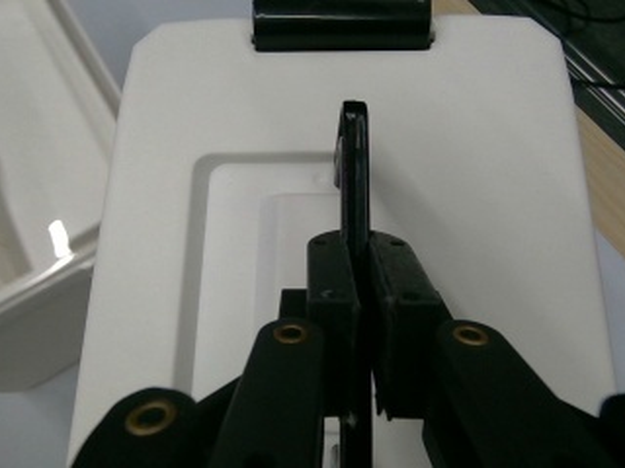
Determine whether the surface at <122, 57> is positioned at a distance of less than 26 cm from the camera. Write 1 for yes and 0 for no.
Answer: 0
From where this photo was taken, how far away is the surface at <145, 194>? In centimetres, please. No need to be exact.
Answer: About 15 cm.
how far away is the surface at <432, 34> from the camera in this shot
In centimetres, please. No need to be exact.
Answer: About 17 cm.
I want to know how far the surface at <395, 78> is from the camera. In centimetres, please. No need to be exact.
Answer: About 17 cm.
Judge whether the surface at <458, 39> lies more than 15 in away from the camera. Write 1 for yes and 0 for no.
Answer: 0
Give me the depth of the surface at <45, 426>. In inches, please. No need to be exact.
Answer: About 11 in.
